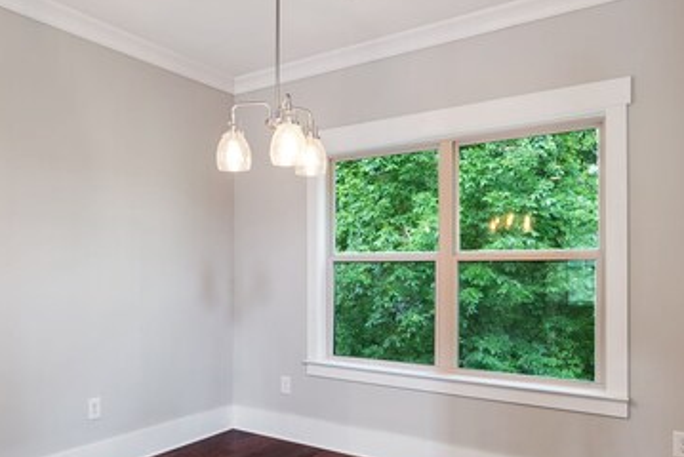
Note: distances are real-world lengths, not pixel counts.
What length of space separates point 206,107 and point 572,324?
2.88 metres

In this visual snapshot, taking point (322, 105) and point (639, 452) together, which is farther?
point (322, 105)

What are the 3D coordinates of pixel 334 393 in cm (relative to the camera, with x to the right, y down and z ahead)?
(-6, 115, 378)

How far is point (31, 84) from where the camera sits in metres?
2.99

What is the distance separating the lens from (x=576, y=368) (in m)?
3.14

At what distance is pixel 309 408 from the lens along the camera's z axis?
3.87 m

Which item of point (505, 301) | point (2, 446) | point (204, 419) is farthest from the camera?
point (204, 419)

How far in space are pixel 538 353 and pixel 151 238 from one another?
8.29ft

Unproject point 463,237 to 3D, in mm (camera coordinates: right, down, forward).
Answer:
(743, 65, 3540)

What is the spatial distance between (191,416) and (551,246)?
2652mm

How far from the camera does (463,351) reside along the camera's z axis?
11.4ft

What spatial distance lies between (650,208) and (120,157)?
300 centimetres

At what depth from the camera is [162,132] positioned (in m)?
3.78

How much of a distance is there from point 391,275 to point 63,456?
2.32 metres

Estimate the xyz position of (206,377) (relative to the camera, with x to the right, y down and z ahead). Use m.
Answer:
(-1.02, 1.12, 4.00)

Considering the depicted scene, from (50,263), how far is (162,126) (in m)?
1.25

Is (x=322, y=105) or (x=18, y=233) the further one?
(x=322, y=105)

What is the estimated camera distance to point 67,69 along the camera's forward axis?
3186 mm

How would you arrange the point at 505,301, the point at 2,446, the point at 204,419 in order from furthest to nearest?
the point at 204,419 → the point at 505,301 → the point at 2,446

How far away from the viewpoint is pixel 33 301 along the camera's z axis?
9.59 feet

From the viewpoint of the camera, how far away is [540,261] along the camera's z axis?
3264 millimetres

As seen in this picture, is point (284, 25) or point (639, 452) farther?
point (284, 25)

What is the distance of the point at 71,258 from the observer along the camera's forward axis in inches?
124
